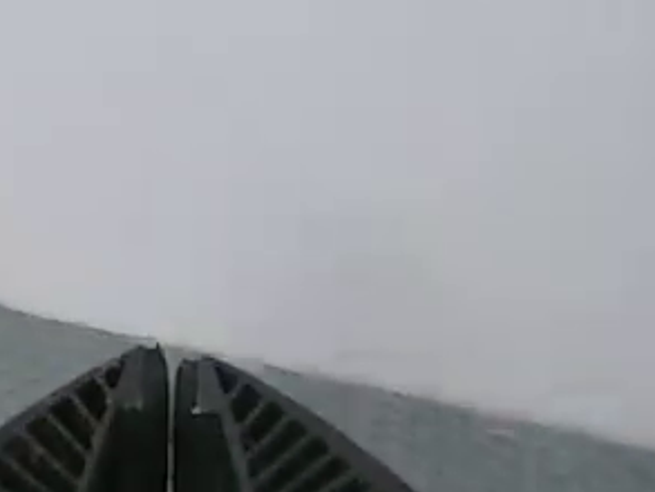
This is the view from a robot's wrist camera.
**Question:** Find the distance between the spot at pixel (573, 347) and the spot at pixel (524, 276). Answer in mm.
**Answer:** 44 mm.

**Question:** Tell me the distance between the camera and the spot at pixel (407, 332). Answer in mm.
**Answer:** 532 mm.

**Question:** Find the distance between the spot at pixel (164, 193) and the spot at pixel (79, 43). Answer in mm.
**Answer:** 90 mm.

**Question:** Can you estimate how far the spot at pixel (407, 332) is from the spot at pixel (396, 376)? Answer in mm.
**Answer:** 24 mm.

**Question:** What distance is the spot at pixel (396, 376) from the camera at? Answer in mm.
**Answer:** 534 mm.

**Question:** How far off is the spot at pixel (164, 193) from whoever took this picture? Answer in mm.
**Answer:** 532 mm.

